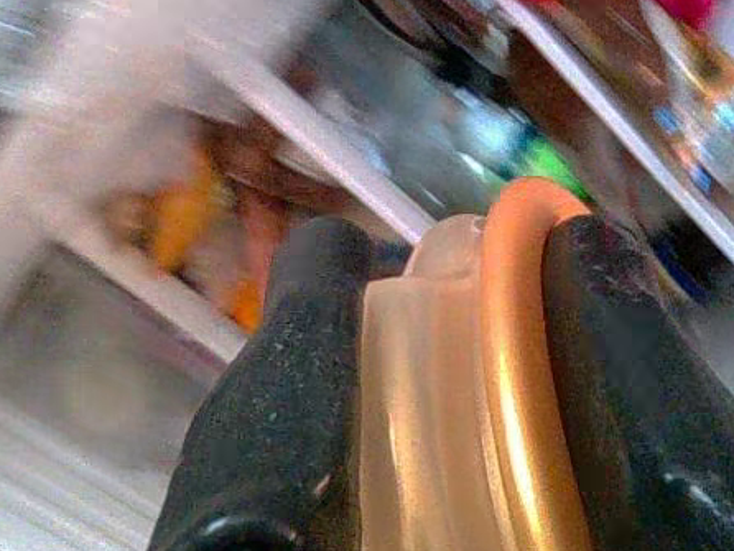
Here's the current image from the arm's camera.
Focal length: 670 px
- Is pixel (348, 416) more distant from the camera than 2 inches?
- Yes
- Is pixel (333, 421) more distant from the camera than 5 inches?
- No
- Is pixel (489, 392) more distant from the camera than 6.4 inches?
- No
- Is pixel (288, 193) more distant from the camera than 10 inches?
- Yes
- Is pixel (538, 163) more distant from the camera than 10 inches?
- Yes
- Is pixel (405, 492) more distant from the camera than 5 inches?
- No
